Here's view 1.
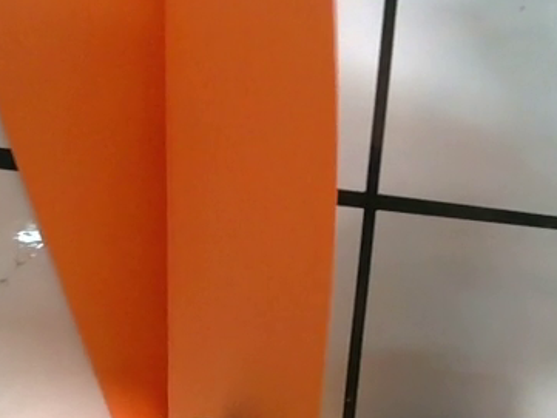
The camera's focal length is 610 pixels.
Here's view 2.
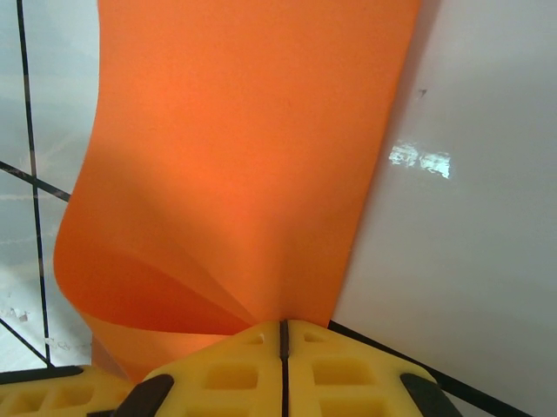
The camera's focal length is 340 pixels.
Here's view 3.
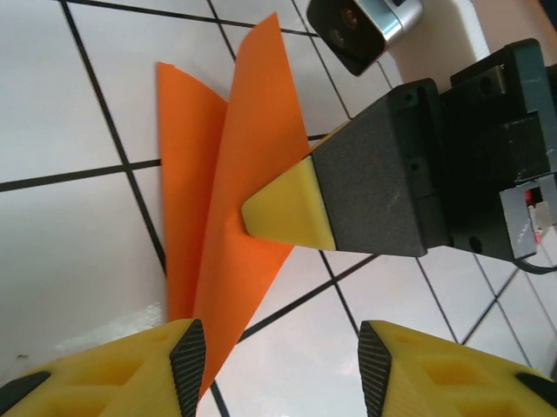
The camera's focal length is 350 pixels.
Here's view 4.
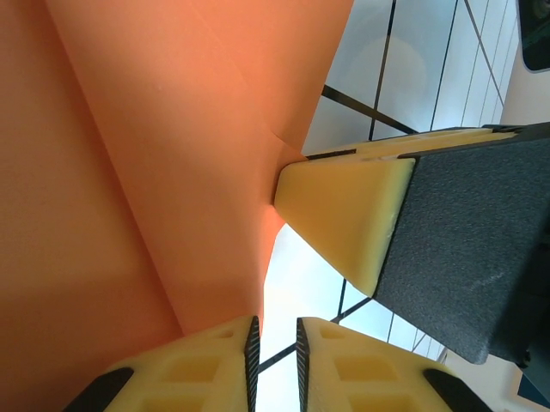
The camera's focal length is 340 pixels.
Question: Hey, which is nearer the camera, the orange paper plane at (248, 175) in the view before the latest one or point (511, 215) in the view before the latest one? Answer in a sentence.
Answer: Point (511, 215) in the view before the latest one is nearer.

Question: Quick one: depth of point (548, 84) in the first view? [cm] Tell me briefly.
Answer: Approximately 18.0 cm.

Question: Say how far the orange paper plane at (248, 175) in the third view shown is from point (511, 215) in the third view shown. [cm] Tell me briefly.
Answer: Approximately 9.7 cm.

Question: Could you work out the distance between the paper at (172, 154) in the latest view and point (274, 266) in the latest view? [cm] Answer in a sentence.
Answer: It comes to 6.2 cm.

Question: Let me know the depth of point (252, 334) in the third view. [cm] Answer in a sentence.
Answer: I'd estimate 17.9 cm.

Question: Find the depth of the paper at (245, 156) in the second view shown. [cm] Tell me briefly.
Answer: Looks like 8.4 cm.

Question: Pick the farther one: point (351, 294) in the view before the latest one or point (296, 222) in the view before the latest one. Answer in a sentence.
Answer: That would be point (351, 294) in the view before the latest one.

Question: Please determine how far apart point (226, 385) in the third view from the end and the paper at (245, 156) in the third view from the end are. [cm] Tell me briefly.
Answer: About 5.2 cm apart.

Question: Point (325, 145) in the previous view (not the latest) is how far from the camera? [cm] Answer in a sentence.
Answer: It's roughly 12.0 cm from the lens.

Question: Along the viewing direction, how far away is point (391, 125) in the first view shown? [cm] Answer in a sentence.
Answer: The depth is 15.3 cm.

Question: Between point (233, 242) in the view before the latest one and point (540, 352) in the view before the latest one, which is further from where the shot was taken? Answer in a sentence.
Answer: Point (540, 352) in the view before the latest one is deeper.

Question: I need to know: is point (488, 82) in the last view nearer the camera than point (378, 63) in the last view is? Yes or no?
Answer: No.

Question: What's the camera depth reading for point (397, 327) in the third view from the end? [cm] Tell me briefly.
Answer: About 7.7 cm from the camera.

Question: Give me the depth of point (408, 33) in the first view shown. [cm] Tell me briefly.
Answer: 15.5 cm, roughly.

